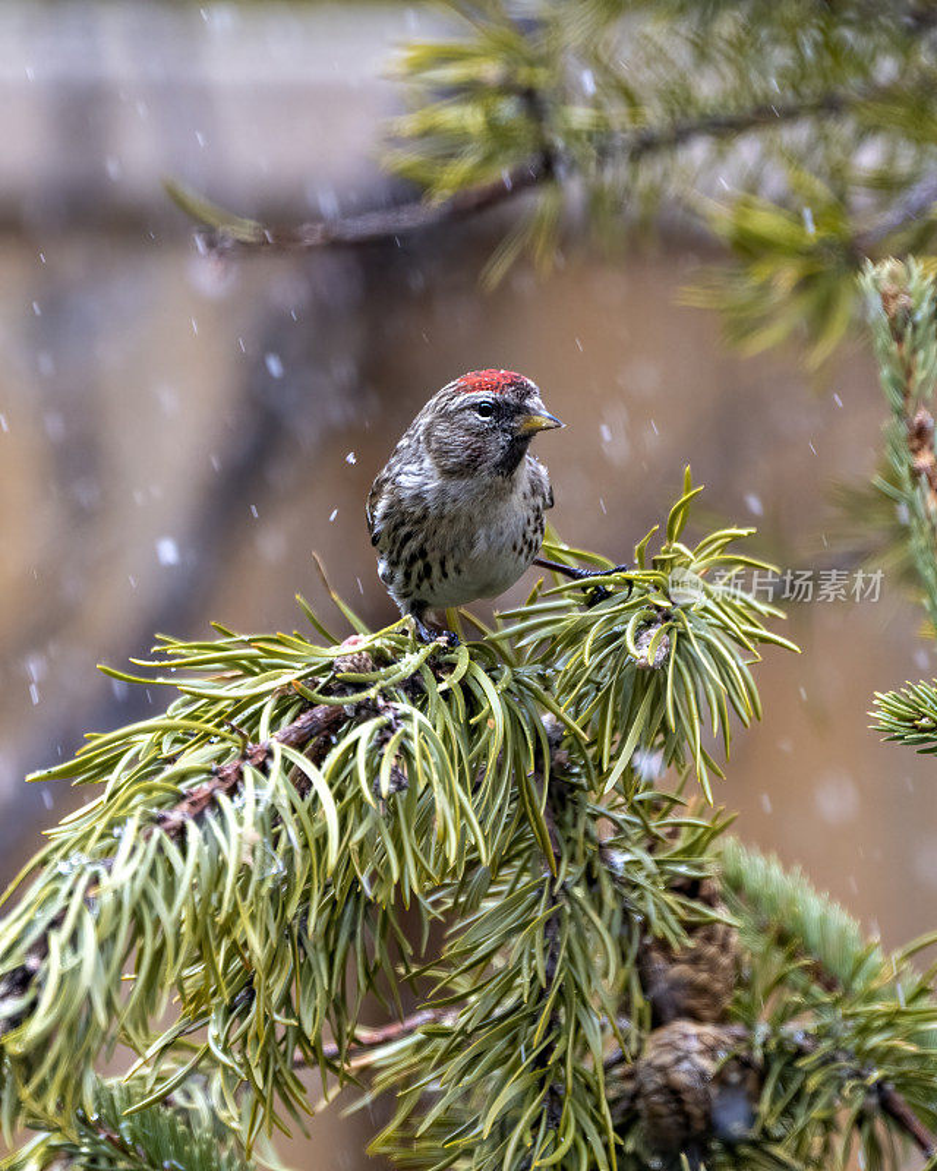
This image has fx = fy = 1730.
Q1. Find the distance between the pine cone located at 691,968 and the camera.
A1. In camera coordinates, the pine cone located at 691,968 has a depth of 18.3 in.

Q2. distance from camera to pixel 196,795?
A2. Pixel 196,795 sits 15.1 in from the camera.

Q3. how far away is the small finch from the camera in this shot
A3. Relative to the camera, the small finch sits at a depth of 22.9 in.

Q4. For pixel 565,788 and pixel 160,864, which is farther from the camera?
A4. As for pixel 565,788 and pixel 160,864, the farther away is pixel 565,788.

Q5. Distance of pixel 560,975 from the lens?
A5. The photo places pixel 560,975 at a depth of 16.7 in.

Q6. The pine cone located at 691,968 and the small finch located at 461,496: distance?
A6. Going straight from the pine cone located at 691,968 to the small finch located at 461,496 covers 7.4 in.

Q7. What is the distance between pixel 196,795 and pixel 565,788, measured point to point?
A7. The distance of pixel 196,795 from pixel 565,788 is about 4.2 in.

